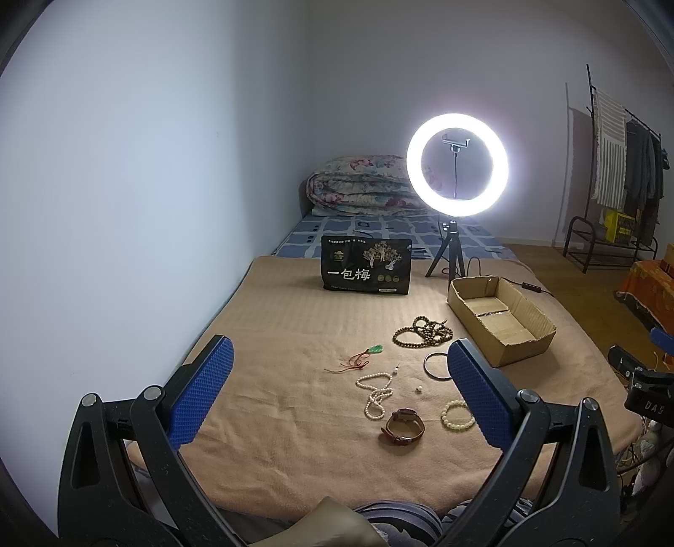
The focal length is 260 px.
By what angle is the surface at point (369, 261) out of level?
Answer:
About 77 deg.
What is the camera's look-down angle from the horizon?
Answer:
About 27 deg.
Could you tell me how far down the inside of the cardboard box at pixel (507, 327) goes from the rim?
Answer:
About 2.3 inches.
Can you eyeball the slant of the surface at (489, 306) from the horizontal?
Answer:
About 1 deg.
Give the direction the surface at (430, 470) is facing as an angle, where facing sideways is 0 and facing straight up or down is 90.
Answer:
About 90 deg.
